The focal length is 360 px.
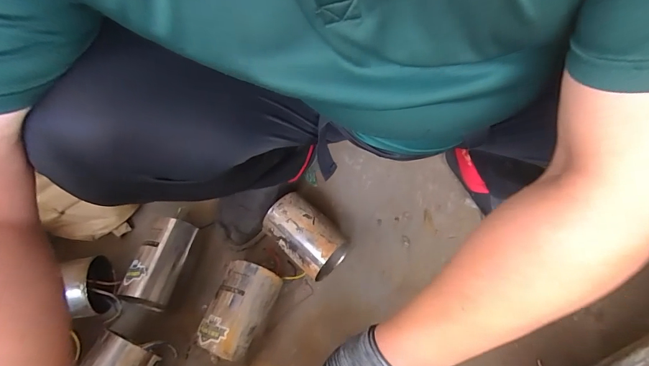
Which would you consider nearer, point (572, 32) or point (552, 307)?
point (572, 32)

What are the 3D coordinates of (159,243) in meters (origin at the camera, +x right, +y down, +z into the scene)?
(-0.259, 0.095, 0.571)

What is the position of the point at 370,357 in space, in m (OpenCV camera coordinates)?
(0.047, 0.179, 0.374)

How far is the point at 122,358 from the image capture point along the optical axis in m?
0.498

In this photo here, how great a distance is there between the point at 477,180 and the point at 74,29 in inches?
24.29

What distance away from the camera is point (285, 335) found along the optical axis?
583 millimetres

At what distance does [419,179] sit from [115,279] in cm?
59.3

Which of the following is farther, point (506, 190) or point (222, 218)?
point (222, 218)

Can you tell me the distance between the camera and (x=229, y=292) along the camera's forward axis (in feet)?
1.791

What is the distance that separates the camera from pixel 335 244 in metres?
0.572

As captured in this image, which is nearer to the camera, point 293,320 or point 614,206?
point 614,206

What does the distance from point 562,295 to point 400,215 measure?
1.457 feet

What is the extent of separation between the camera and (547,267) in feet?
0.823

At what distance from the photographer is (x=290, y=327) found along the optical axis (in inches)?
23.26

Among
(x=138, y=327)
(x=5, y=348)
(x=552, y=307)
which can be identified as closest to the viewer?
(x=552, y=307)

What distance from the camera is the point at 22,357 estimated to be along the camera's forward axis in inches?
11.95

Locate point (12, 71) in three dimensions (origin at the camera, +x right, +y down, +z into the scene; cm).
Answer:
(-18.3, -6.5, 21.3)

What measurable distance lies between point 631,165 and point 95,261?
0.659m

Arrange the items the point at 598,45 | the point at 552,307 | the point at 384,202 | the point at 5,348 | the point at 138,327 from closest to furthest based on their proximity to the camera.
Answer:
the point at 598,45 → the point at 552,307 → the point at 5,348 → the point at 138,327 → the point at 384,202

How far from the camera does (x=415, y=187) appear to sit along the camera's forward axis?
740mm

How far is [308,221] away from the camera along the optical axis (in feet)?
1.951

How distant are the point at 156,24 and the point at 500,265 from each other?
0.952 feet

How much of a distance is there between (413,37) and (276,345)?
502 millimetres
